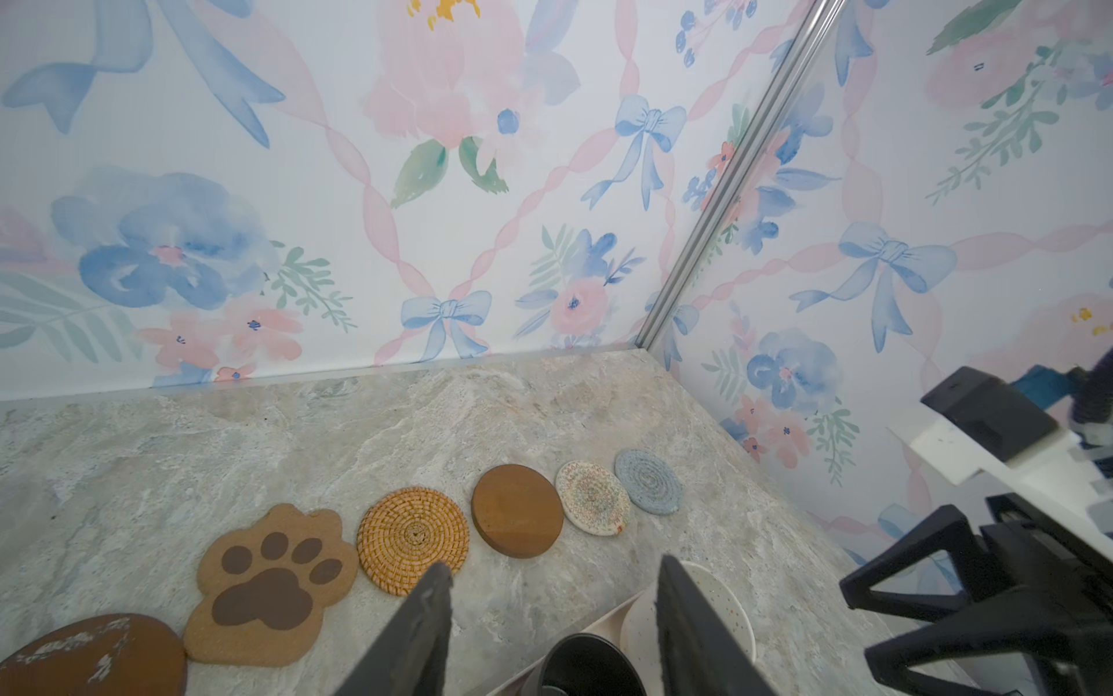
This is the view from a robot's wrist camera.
**Question:** What does the dark wooden disc at (516, 501) measure across?
**Answer:** Width-wise, the dark wooden disc at (516, 501) comes in at 0.106 m.

**Question:** The cream woven round at (411, 532) or the dark wooden disc at (516, 501), farther from camera?
**Answer:** Of the pair the cream woven round at (411, 532) and the dark wooden disc at (516, 501), the one farther out is the dark wooden disc.

**Question:** Tell me the distance between the dark wooden disc at (516, 501) and the cream woven round at (411, 532).
**Answer:** Going straight from the dark wooden disc at (516, 501) to the cream woven round at (411, 532) covers 0.118 m.

